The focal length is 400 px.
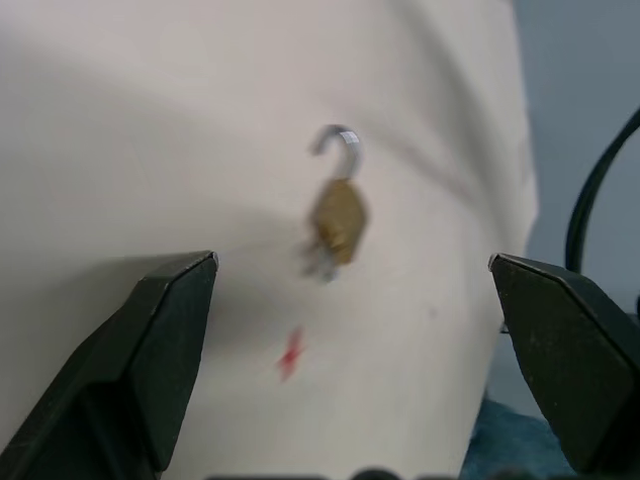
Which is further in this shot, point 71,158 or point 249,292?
point 249,292

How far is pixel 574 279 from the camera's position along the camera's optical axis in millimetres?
78

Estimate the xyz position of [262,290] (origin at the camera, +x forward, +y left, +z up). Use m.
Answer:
(0.118, 0.017, -0.015)

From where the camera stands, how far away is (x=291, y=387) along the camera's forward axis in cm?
12.7

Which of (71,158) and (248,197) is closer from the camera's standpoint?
(71,158)

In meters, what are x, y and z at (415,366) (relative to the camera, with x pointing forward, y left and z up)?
(0.204, -0.049, -0.065)

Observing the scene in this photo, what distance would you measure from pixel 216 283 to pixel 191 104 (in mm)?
46

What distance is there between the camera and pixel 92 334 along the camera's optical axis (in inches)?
2.78

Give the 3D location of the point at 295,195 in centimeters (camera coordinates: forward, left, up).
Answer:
(13.3, 0.8, 1.5)

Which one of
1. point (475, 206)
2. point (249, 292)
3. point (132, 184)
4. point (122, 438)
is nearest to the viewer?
point (122, 438)

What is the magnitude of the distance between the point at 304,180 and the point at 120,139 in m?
0.064

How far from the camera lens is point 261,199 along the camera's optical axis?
120mm

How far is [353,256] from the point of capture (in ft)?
0.518

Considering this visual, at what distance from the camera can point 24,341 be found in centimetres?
6.9

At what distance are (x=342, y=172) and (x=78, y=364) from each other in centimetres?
11.3

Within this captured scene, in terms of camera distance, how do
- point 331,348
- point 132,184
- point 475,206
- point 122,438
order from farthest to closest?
point 475,206, point 331,348, point 132,184, point 122,438

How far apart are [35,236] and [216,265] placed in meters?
0.040

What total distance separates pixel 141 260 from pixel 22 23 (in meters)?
0.049

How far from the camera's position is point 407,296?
20.3cm

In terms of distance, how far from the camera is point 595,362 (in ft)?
0.218

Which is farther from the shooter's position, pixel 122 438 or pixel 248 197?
pixel 248 197

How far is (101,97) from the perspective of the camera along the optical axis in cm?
8.3

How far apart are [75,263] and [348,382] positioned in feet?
0.355
